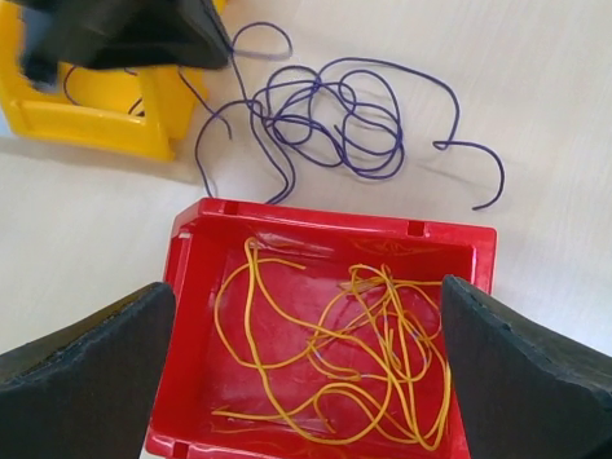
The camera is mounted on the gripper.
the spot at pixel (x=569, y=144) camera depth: 29.8 cm
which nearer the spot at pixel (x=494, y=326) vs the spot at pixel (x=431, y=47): the spot at pixel (x=494, y=326)
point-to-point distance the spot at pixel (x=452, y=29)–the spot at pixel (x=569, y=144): 10.8 cm
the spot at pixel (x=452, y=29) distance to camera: 33.2 cm
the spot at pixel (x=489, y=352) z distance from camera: 10.5 cm
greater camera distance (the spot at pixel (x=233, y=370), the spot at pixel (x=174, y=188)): the spot at pixel (x=174, y=188)
